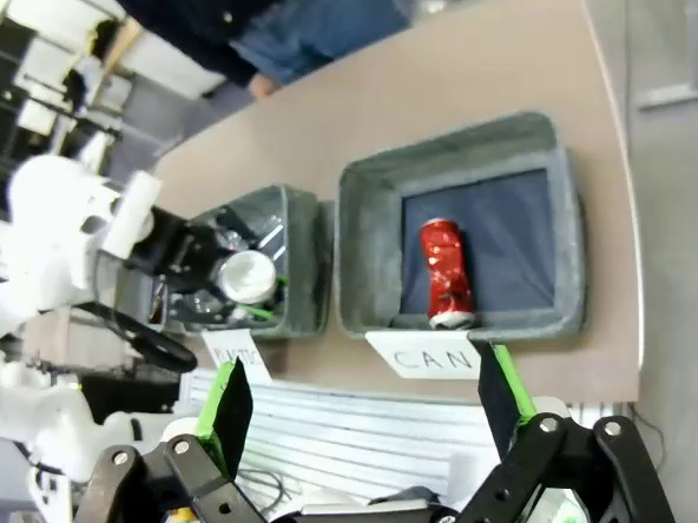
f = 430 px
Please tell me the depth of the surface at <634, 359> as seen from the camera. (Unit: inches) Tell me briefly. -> The depth of the surface at <634, 359> is 15.0 in.
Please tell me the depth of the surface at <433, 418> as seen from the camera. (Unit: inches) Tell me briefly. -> The depth of the surface at <433, 418> is 25.4 in.
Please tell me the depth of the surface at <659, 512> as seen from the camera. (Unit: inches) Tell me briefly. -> The depth of the surface at <659, 512> is 2.4 in.
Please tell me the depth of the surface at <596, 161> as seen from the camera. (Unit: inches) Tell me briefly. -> The depth of the surface at <596, 161> is 18.4 in.
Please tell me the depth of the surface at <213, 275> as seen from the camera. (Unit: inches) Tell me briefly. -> The depth of the surface at <213, 275> is 16.5 in.
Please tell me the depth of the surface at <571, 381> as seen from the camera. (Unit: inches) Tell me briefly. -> The depth of the surface at <571, 381> is 16.5 in.
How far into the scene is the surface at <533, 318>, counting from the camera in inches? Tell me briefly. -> The distance from the camera to the surface at <533, 318> is 18.4 in.
